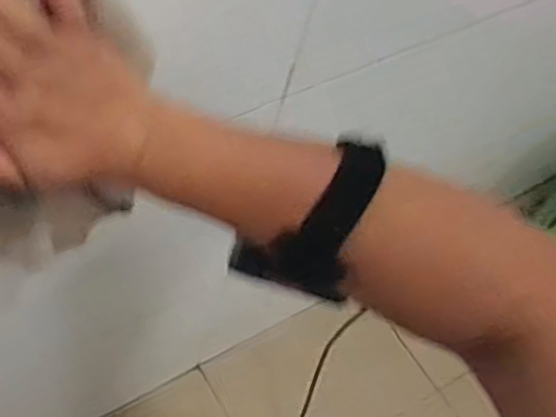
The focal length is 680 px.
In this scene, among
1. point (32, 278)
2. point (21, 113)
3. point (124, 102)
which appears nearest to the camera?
point (21, 113)

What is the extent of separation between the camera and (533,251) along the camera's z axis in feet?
1.066

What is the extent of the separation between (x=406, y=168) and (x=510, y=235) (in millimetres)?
55

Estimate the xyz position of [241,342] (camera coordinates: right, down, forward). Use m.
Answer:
(-0.058, 0.185, 0.961)

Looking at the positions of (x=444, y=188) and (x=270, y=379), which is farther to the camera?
(x=270, y=379)

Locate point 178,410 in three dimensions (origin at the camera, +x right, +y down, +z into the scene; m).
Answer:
(-0.140, 0.273, 0.928)

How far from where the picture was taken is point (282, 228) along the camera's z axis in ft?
1.105

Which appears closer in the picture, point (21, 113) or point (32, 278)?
point (21, 113)

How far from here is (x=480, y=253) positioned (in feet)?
1.073

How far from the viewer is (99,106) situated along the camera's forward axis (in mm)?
313

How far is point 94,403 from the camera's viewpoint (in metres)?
0.918

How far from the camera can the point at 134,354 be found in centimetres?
92.7

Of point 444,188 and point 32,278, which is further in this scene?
point 32,278

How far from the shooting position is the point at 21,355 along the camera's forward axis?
89.6 cm

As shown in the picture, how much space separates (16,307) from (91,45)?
676 mm

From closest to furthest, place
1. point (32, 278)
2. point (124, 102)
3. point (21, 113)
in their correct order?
1. point (21, 113)
2. point (124, 102)
3. point (32, 278)

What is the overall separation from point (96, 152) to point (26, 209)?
0.299 ft

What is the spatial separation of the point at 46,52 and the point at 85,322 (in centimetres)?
68.3

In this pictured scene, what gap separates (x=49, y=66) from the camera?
287 millimetres

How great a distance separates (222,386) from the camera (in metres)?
0.951

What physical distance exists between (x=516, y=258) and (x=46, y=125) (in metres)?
0.219

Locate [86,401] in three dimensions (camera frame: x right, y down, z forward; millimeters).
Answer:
(-266, 263, 916)

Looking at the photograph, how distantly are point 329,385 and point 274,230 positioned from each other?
65.2 cm
